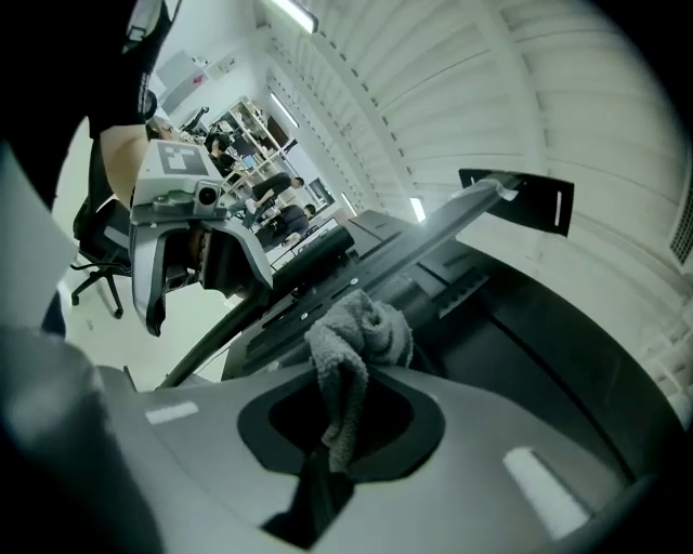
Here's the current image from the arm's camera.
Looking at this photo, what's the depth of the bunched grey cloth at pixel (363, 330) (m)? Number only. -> 0.097
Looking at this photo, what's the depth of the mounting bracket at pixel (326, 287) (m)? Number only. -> 0.266
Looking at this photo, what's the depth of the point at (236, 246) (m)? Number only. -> 0.150
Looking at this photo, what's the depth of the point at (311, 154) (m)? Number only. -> 4.094
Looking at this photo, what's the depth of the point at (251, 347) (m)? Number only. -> 0.252
